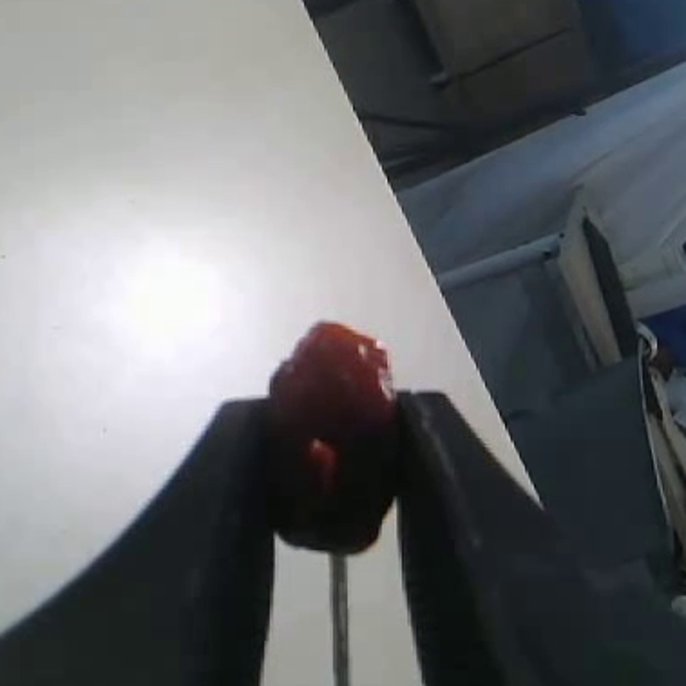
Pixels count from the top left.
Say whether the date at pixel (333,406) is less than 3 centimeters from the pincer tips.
yes
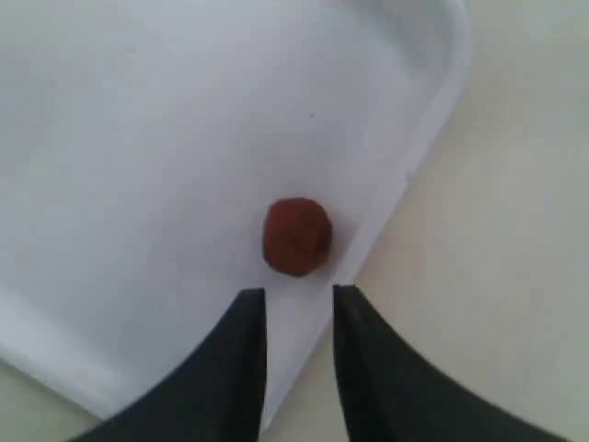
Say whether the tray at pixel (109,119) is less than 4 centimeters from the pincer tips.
no
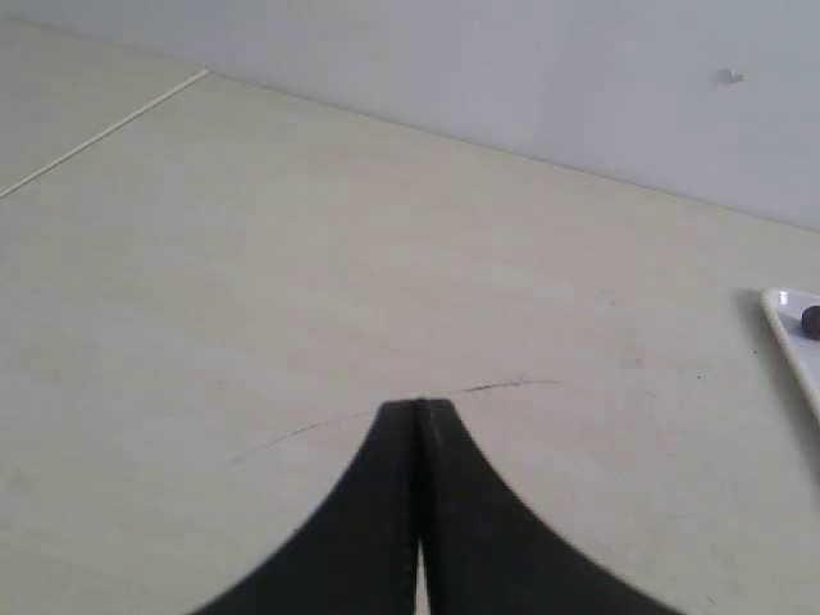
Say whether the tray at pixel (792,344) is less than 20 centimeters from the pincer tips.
no
